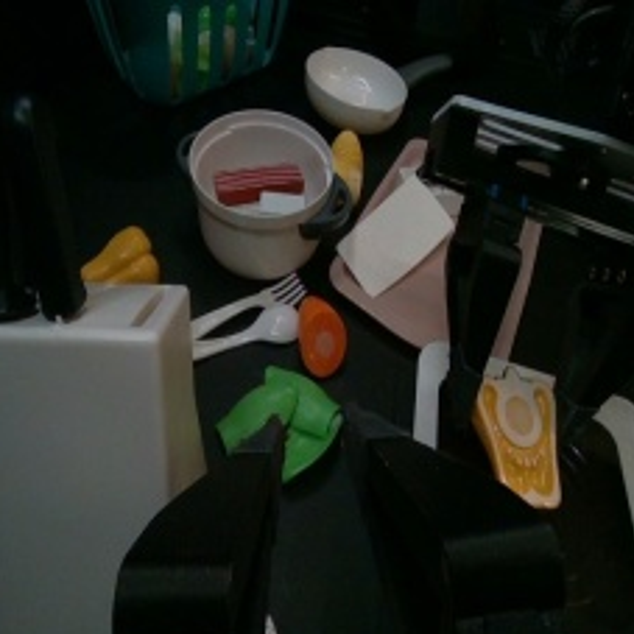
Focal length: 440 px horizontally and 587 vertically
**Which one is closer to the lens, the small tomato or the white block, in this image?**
The white block.

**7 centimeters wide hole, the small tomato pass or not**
Yes.

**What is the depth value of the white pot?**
About 29.8 centimeters.

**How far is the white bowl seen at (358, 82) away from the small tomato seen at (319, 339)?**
About 26.9 centimeters.

